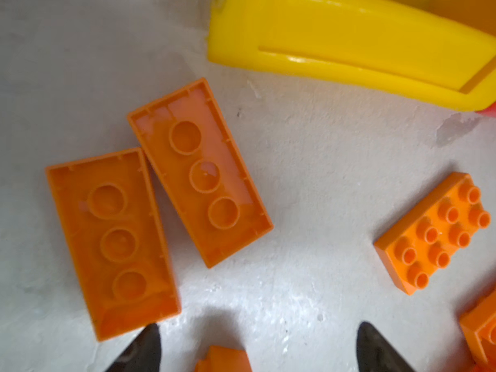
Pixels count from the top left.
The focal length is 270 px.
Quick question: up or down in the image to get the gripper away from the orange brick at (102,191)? down
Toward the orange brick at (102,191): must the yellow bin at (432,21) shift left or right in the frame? left
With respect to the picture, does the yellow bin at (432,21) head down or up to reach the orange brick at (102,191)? down
